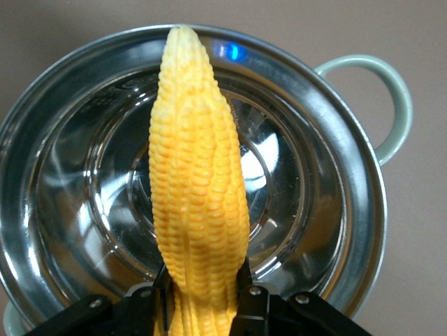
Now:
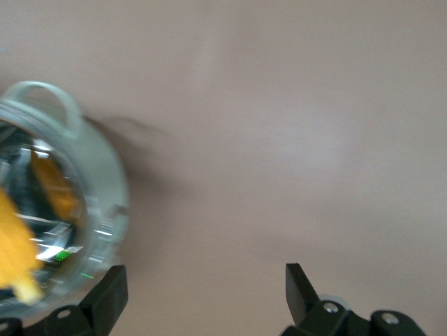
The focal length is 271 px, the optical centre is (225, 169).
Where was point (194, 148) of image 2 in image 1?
[408, 199]
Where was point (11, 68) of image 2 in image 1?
[230, 10]
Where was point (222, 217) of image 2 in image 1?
[395, 292]
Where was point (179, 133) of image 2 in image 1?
[400, 173]
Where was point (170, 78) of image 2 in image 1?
[427, 98]
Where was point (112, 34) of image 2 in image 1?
[385, 10]
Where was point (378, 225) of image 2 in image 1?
out of view
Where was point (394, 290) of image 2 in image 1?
out of view
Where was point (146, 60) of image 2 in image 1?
[409, 62]
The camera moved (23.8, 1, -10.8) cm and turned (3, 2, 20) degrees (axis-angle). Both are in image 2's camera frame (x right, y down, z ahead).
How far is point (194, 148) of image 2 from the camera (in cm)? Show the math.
Same point in image 1: (408, 199)
Lens distortion: small
Corrected for the turn = (408, 199) rotated by (-3, -2, -20) degrees = (397, 151)
Disparity in x = 397 - 194 = 203 px
Pixels from centre = 397 - 225 = 172 px
Depth = (focal length * move right - pixels from centre * move ahead) / disparity = (271 * 23.8 - 172 * (-10.8)) / 203 = (6449.8 - (-1857.6)) / 203 = 8307.4 / 203 = 40.9 cm
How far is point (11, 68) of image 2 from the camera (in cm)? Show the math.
Same point in image 1: (230, 10)
Lens distortion: small
Corrected for the turn = (230, 10) rotated by (-3, -2, -20) degrees = (170, 37)
Disparity in x = 170 - 11 = 159 px
Pixels from centre = 170 - 225 = -55 px
Depth = (focal length * move right - pixels from centre * move ahead) / disparity = (271 * 23.8 - (-55) * (-10.8)) / 159 = (6449.8 - 594) / 159 = 5855.8 / 159 = 36.8 cm
